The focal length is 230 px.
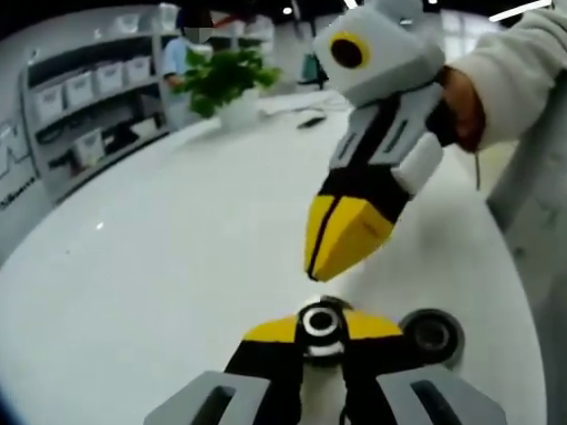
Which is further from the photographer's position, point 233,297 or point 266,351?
point 233,297

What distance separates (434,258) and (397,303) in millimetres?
56

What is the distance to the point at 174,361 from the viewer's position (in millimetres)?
127

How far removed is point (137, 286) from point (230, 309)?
114 mm

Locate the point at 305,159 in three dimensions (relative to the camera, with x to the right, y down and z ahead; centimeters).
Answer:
(3.5, -8.8, 38.4)

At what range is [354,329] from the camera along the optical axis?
8.9cm

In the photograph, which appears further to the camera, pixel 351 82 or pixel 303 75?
pixel 303 75

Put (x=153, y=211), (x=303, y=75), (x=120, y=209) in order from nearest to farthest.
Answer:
(x=153, y=211)
(x=120, y=209)
(x=303, y=75)

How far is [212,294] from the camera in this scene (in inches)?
6.96

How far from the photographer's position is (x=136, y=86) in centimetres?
165.6

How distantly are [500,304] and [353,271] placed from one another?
0.390 ft

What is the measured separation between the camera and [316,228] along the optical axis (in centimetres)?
13.3

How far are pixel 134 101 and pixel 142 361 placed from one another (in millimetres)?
2886

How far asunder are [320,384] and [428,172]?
5.08 inches

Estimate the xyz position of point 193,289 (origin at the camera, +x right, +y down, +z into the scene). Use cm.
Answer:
(-7.9, 6.5, 18.5)

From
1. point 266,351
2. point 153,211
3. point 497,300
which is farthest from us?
point 153,211

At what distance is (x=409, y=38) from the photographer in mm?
90

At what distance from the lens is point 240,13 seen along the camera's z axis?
308.7cm

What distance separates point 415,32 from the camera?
9.4cm

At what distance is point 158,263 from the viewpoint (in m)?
0.222

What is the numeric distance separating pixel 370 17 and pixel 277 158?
0.327m

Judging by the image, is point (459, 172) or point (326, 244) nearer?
point (326, 244)

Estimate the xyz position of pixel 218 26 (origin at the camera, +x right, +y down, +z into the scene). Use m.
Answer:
(-1.191, -2.998, 2.852)
